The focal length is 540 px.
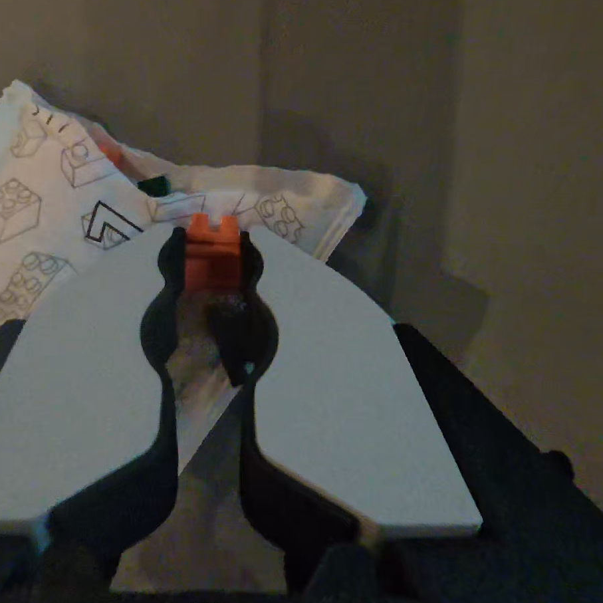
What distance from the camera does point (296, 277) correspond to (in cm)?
10.8

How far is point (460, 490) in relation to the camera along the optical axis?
0.073 metres

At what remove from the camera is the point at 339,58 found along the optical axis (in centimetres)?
13.8

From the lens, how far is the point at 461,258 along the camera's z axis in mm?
147

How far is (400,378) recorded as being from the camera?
8.8cm

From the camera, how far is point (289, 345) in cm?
9.1

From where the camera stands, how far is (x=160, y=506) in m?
0.074

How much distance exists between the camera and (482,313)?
0.150m
